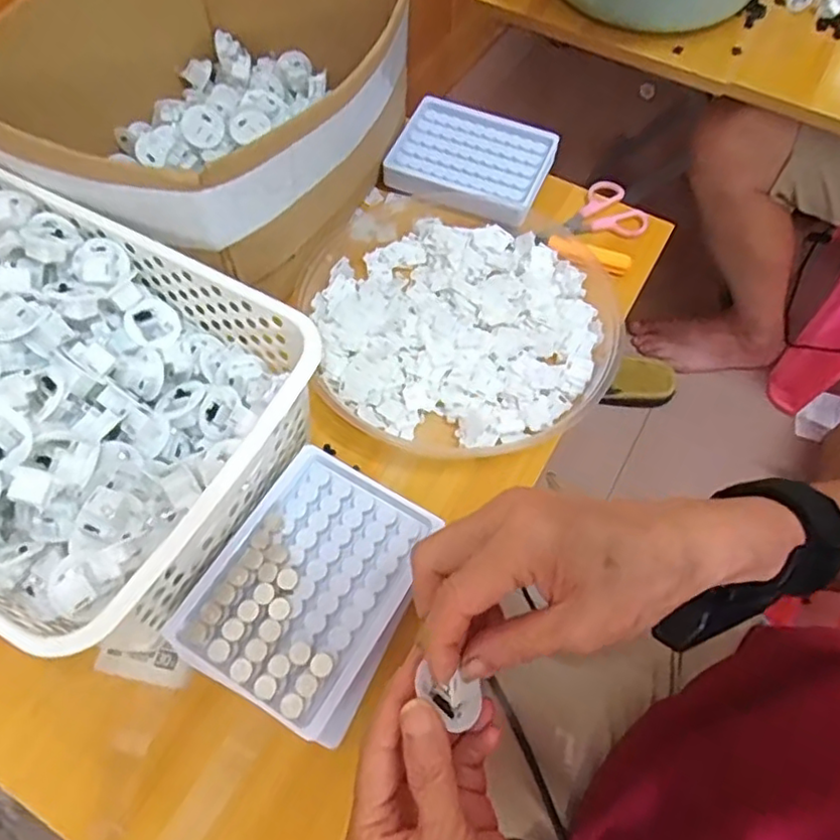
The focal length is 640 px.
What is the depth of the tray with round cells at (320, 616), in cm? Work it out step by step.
Edge pixels: (375, 482), (245, 699)
True span: about 13.9 cm
Span in pixels = sqrt((375 - 245)^2 + (699 - 482)^2) = 253 px
Distance from the camera = focal length * true span / span in pixels = 640 * 13.9 / 253 = 35.2 cm
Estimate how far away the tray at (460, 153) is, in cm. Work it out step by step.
Edge pixels: (397, 137), (543, 183)
True span: about 13.5 cm
Span in pixels = sqrt((543 - 397)^2 + (183 - 137)^2) = 153 px
Distance from the camera = focal length * true span / span in pixels = 640 * 13.5 / 153 = 56.5 cm
